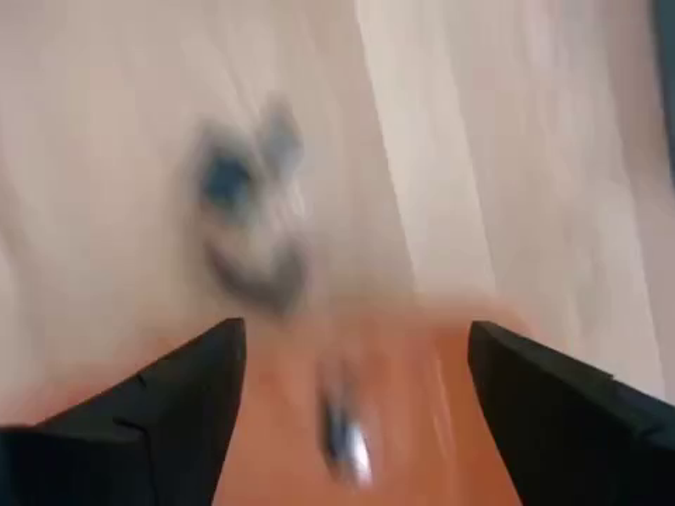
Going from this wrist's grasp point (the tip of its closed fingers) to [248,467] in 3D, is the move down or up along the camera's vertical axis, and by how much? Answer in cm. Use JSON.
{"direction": "down", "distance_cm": 9.0}

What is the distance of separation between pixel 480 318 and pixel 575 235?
74 millimetres

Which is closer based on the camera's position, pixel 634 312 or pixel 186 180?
pixel 186 180

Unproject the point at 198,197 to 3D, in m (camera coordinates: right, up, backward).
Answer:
(-0.070, 0.028, -0.227)

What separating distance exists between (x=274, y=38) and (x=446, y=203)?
0.411ft

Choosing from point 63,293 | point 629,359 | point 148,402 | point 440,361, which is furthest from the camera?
point 629,359

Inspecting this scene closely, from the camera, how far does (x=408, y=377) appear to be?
246 millimetres

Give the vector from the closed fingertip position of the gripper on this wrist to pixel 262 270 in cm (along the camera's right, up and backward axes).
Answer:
(-4.4, 1.0, -12.3)

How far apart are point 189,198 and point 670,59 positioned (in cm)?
28.2

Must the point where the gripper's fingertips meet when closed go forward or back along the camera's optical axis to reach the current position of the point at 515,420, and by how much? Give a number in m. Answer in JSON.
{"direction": "back", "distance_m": 0.022}

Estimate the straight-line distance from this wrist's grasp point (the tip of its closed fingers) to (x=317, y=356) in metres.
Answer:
0.133

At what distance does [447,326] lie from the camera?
25.0 centimetres

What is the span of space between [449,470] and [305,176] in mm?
173

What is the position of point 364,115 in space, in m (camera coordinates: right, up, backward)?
(0.014, 0.073, -0.244)

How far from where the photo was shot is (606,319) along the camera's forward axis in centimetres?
26.9

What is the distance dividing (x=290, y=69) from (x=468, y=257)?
0.454 ft

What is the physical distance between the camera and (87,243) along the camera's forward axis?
21.7 cm

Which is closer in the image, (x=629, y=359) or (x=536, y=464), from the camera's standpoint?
(x=536, y=464)

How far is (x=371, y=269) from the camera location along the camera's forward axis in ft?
0.798

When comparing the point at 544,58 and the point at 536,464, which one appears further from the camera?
the point at 544,58

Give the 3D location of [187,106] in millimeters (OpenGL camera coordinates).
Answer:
(-76, 74, -227)

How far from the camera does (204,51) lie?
22.9cm

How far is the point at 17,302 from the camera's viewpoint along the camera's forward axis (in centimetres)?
21.1

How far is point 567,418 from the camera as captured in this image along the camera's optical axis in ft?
0.239

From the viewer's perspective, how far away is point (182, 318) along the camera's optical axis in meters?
0.225

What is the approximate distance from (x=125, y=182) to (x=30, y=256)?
5.8 centimetres

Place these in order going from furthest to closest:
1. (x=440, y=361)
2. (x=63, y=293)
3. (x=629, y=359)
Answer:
1. (x=629, y=359)
2. (x=440, y=361)
3. (x=63, y=293)
